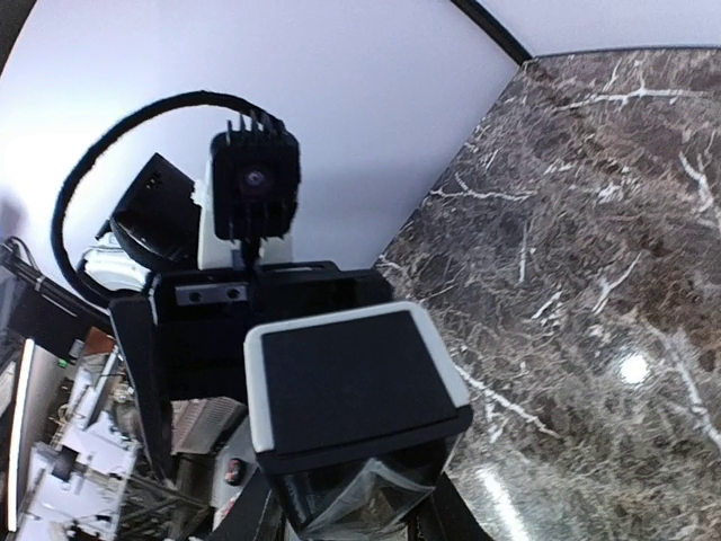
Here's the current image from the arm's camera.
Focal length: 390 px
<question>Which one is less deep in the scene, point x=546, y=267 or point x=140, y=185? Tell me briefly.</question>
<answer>Point x=140, y=185.</answer>
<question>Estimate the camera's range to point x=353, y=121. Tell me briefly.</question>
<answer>Maybe 71.0 cm.</answer>
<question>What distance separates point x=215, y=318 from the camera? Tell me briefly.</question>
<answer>Somewhere near 19.5 cm.</answer>
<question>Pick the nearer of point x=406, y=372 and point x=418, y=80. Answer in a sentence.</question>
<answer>I'd say point x=406, y=372.</answer>
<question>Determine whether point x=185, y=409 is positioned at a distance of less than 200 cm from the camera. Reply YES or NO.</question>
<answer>YES</answer>
